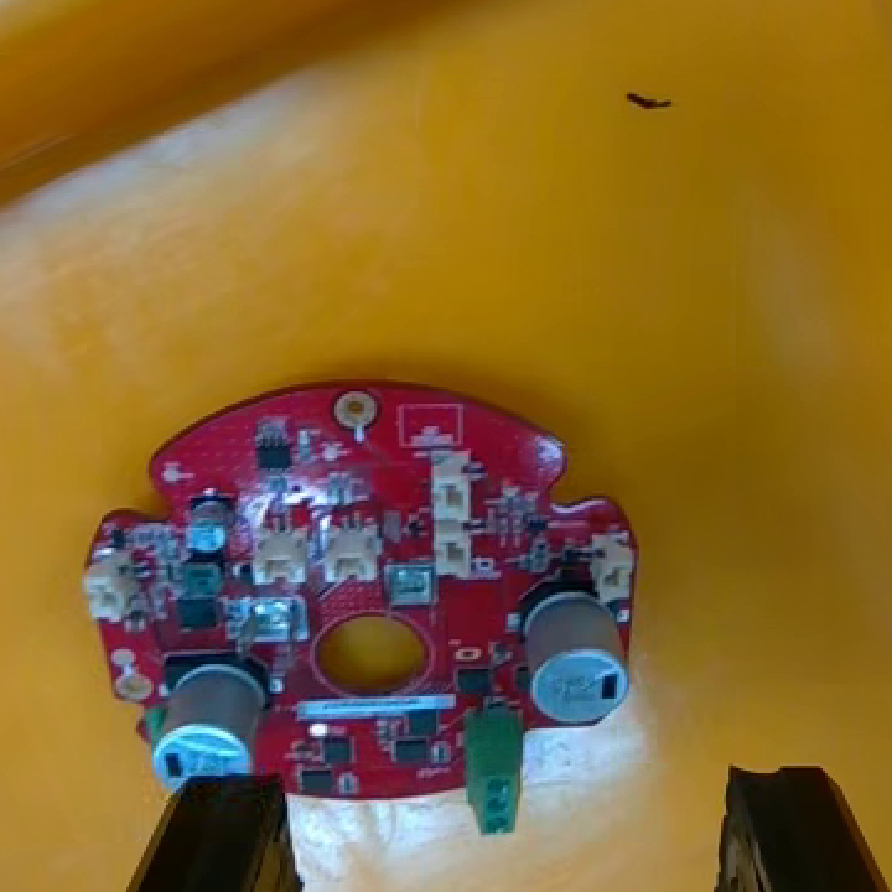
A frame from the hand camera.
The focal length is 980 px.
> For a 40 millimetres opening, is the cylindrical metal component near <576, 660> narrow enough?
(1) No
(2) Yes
(2) Yes
